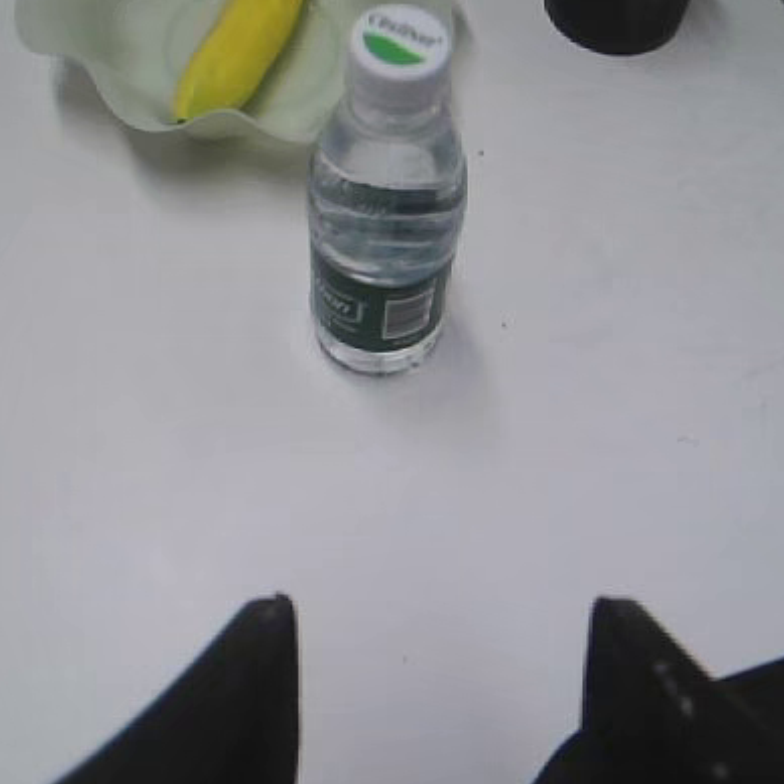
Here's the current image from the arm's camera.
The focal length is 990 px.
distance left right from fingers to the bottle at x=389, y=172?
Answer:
left: 1.4 cm
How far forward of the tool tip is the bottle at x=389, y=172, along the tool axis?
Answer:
approx. 23.1 cm
